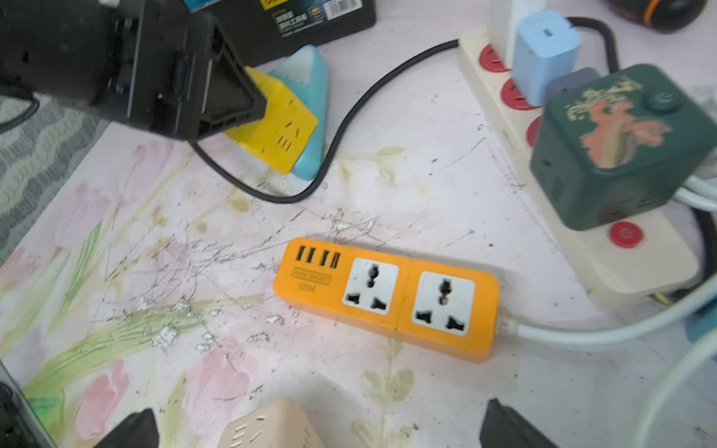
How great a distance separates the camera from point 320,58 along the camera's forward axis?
14.70 inches

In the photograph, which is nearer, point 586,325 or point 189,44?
point 189,44

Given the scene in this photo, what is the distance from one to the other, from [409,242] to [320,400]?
0.439ft

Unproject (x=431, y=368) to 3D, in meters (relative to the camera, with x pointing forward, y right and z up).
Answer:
(0.246, 0.048, -0.092)

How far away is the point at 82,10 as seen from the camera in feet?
0.544

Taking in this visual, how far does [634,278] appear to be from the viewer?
21.6 cm

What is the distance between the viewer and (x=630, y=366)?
222 millimetres

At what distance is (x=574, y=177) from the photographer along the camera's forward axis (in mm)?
201

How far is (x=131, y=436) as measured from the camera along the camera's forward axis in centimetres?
7.7

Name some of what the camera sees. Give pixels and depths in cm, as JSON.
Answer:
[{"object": "dark green cube", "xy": [626, 140], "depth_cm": 18.8}, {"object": "orange power strip", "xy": [387, 297], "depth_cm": 24.4}, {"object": "blue charger", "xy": [545, 54], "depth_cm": 25.0}, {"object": "cream strip", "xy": [603, 258], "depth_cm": 22.4}, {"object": "floral mat", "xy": [199, 274], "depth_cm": 33.7}]

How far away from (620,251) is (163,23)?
0.937 ft

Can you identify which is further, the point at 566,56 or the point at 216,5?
the point at 216,5

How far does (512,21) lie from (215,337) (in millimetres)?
336

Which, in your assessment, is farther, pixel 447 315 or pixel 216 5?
pixel 216 5

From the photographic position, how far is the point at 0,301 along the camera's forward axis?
405mm

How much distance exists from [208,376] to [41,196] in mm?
471

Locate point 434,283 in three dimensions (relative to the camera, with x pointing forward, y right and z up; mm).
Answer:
(240, 49, -37)

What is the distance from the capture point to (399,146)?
1.127 ft
